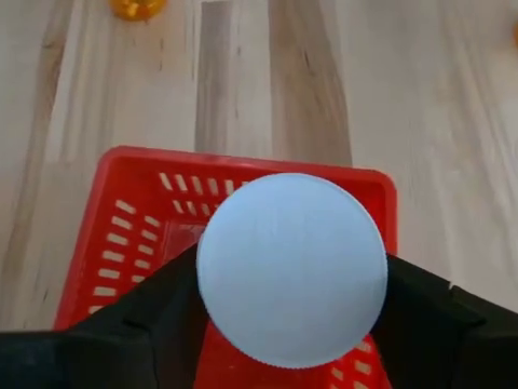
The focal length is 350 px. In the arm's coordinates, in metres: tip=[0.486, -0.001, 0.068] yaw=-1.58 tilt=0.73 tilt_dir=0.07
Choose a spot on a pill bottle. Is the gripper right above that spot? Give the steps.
Pill bottle: pixel (291, 268)
Where the gripper would land: (288, 254)
Offset right in the image ≈ 0.000 m
Offset up in the image ≈ -0.009 m
Image right, in the arm's axes = (cos(yaw), sin(yaw)) = (cos(-1.58), sin(-1.58)) = (-0.009, -1.000)
Image up, in the arm's axes = (-sin(yaw), cos(yaw)) = (1.000, -0.009)
Move = offset right × image right + offset up × image up = 0.000 × (-0.009, -1.000) + (-0.009) × (1.000, -0.009) = (-0.009, 0.000) m
New position = tip + move = (0.486, -0.001) + (-0.009, 0.000) = (0.477, -0.001) m
Distance to move = √((-0.009)² + 0.000²) = 0.009 m
Lined up (within 0.02 m)? 0.009 < 0.02, so yes
